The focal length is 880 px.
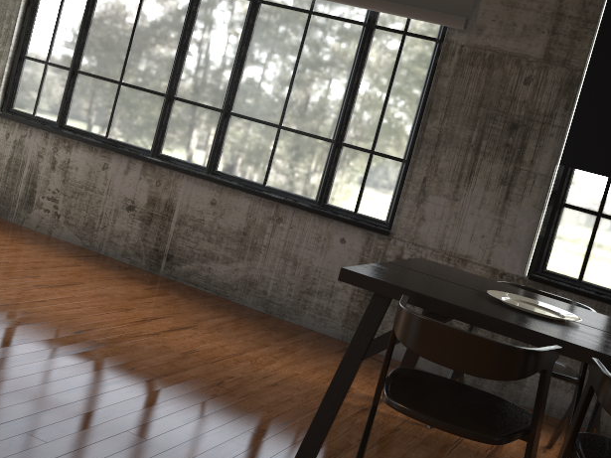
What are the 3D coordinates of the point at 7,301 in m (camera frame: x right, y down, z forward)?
(-1.99, 0.48, 5.94)

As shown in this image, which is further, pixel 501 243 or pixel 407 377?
pixel 501 243

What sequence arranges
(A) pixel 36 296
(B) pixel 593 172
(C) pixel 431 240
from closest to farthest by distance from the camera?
(A) pixel 36 296
(B) pixel 593 172
(C) pixel 431 240

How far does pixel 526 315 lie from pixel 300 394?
171 centimetres

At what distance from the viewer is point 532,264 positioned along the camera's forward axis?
22.8ft

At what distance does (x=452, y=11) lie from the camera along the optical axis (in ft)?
23.1

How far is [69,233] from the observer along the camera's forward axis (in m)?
8.48

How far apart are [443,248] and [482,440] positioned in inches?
137

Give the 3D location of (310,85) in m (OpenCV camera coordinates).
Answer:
(0.04, -1.25, 7.66)

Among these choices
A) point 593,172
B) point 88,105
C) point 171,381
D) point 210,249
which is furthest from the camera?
point 88,105

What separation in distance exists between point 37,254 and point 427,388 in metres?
4.48

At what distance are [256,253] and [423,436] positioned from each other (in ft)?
9.12

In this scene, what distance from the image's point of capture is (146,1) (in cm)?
828

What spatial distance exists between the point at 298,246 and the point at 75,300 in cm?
202

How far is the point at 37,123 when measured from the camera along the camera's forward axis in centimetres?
862

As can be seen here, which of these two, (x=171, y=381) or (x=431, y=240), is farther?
(x=431, y=240)

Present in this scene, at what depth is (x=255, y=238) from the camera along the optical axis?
7745mm

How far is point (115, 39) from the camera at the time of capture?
841 centimetres

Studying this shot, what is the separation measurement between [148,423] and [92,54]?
5.01 metres

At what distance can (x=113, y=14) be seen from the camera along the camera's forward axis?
27.6ft

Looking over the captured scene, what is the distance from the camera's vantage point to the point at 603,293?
6718mm

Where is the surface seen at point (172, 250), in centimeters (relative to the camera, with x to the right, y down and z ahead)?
(-121, 20, 806)

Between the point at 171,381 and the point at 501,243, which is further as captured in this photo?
the point at 501,243
